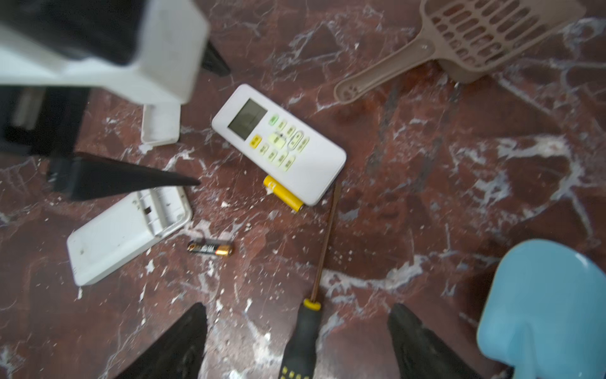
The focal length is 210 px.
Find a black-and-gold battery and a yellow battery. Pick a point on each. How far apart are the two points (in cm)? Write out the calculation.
Black-and-gold battery: pixel (211, 249), depth ≈ 19.8 cm
Yellow battery: pixel (285, 195), depth ≈ 19.8 cm
Gap across the image ≈ 8.2 cm
Depth gap = 19.8 − 19.8 = 0.0 cm
Total distance = √(gap across the image² + depth gap²) = √(8.2² + 0.0²) = 8.2 cm
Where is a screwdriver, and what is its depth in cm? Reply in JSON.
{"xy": [297, 366], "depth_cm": 15.4}
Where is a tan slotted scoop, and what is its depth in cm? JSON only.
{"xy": [474, 33], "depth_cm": 20.2}
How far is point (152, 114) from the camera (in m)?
0.244
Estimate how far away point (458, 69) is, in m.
0.185
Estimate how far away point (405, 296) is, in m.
0.173
